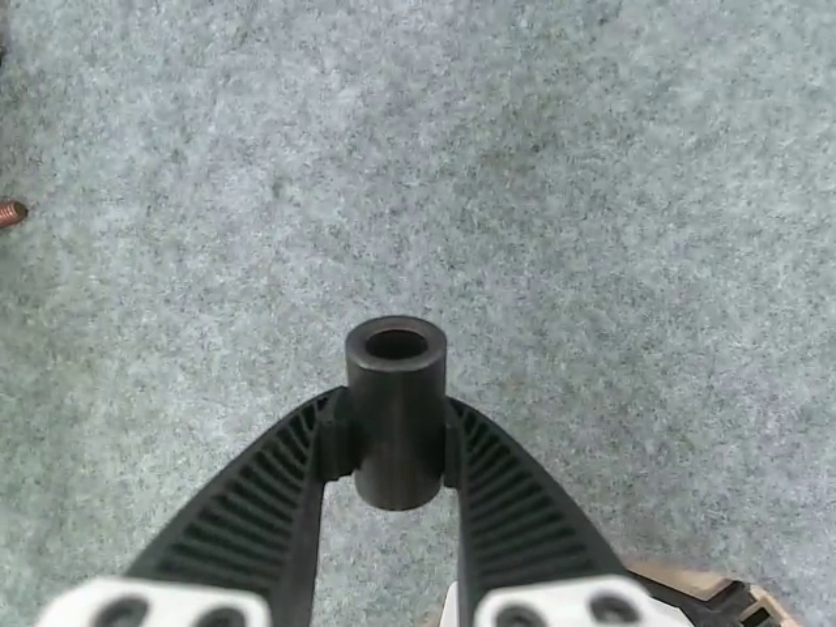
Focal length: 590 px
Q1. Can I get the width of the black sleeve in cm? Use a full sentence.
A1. A grasp on the black sleeve requires a jaw opening of about 1.9 cm.

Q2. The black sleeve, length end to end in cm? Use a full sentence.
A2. Based on the photo, the length of the black sleeve is estimated at 4.2 cm.

